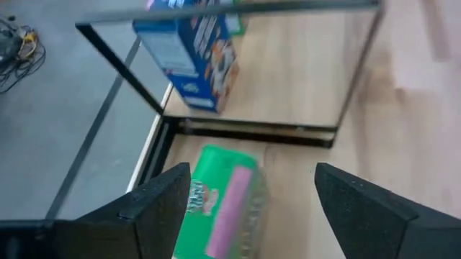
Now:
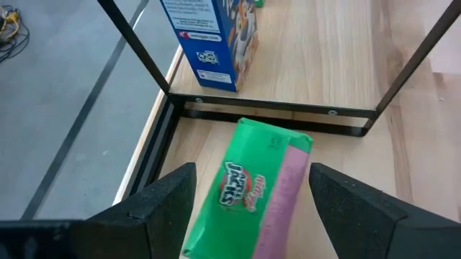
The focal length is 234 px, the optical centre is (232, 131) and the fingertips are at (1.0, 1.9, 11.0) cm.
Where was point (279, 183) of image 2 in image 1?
[228, 194]
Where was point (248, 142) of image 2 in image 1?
[208, 164]
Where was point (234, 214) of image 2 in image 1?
[195, 218]
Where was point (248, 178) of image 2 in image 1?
[206, 191]
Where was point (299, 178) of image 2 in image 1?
[243, 190]
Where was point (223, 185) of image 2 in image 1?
[189, 196]
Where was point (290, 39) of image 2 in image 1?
[267, 65]
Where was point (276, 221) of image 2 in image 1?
[225, 222]
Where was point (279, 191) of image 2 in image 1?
[227, 200]
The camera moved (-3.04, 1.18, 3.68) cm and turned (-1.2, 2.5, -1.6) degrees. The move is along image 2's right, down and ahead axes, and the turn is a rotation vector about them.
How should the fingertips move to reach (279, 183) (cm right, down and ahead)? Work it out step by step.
In image 1: (228, 194)
Lens distortion: small
Corrected for the turn = (228, 194) rotated by (1.2, -2.5, 1.6) degrees = (216, 189)
Disparity in x = 216 - 279 = -63 px
Pixels from centre = 216 - 232 = -16 px
Depth = (focal length · move right - pixels from centre · move ahead) / disparity = (234 · (-3.04) - (-16) · 3.68) / (-63) = (-711.36 - (-58.88)) / (-63) = -652.48 / (-63) = 10.4 cm
Right of the camera = (x - centre x) · depth / focal length = (279 - 232) · 10.4 / 234 = 2.1 cm
Down from the camera = (y - centre y) · depth / focal length = (183 - 131) · 10.4 / 234 = 2.3 cm
From the fingertips = (right, down, depth) - fingertips = (2.1, 2.3, 10.4) - (1.0, 1.9, 11.0) = (1.1, 0.4, -0.6) cm
Between the fingers? yes
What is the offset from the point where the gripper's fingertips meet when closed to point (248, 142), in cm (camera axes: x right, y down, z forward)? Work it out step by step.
In image 1: (208, 164)
Lens distortion: small
Corrected for the turn = (208, 164) rotated by (1.2, -2.5, 1.6) degrees = (197, 158)
Disparity in x = 197 - 248 = -51 px
Pixels from centre = 197 - 232 = -35 px
Depth = (focal length · move right - pixels from centre · move ahead) / disparity = (234 · (-3.04) - (-35) · 3.68) / (-51) = (-711.36 - (-128.8)) / (-51) = -582.56 / (-51) = 11.4 cm
Right of the camera = (x - centre x) · depth / focal length = (248 - 232) · 11.4 / 234 = 0.8 cm
Down from the camera = (y - centre y) · depth / focal length = (142 - 131) · 11.4 / 234 = 0.5 cm
From the fingertips = (right, down, depth) - fingertips = (0.8, 0.5, 11.4) - (1.0, 1.9, 11.0) = (-0.2, -1.4, 0.4) cm
Between the fingers? maybe
